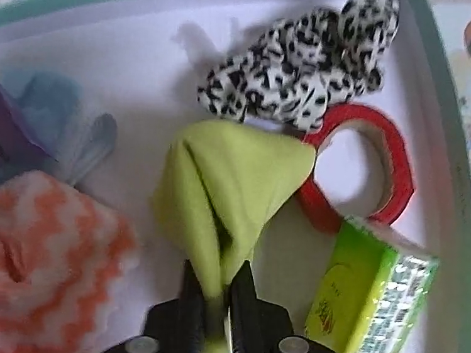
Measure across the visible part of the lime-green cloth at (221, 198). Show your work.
Real size ≈ 3.6 cm
Endpoints: (166, 161), (263, 227)
Size in pixels = √((263 - 166)² + (227 - 161)²) = 117 px
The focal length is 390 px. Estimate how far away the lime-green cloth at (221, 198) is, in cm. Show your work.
Distance from the camera = focal length · real size / size in pixels = 390 · 3.6 / 117 = 12.0 cm
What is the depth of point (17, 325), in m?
0.131
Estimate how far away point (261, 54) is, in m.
0.163
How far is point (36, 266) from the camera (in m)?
0.128
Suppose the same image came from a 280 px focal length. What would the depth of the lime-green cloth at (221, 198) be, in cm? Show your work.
Distance from the camera = focal length · real size / size in pixels = 280 · 3.6 / 117 = 8.6 cm
